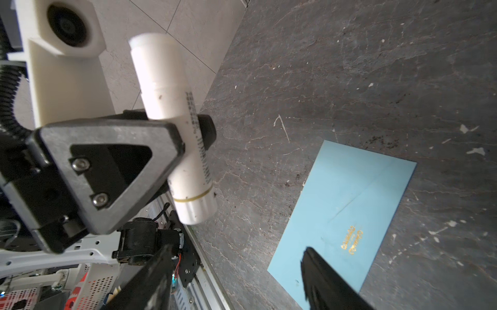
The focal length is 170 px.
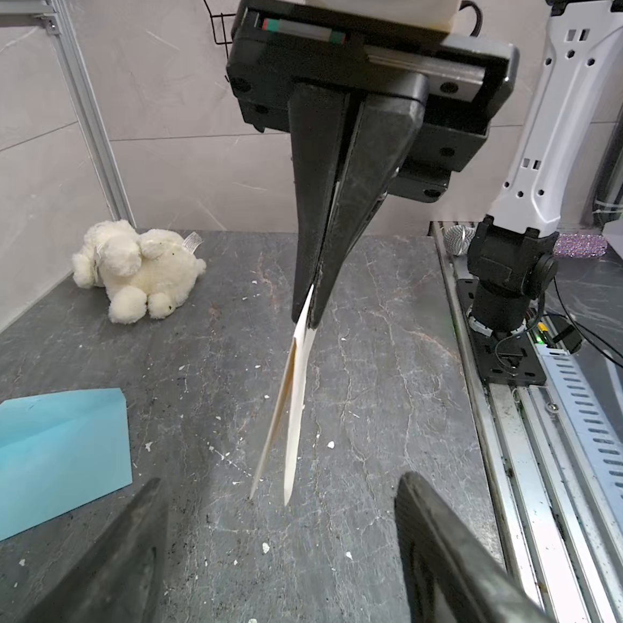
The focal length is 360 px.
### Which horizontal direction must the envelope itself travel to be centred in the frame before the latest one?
left

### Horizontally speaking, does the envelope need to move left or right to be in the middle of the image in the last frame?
right

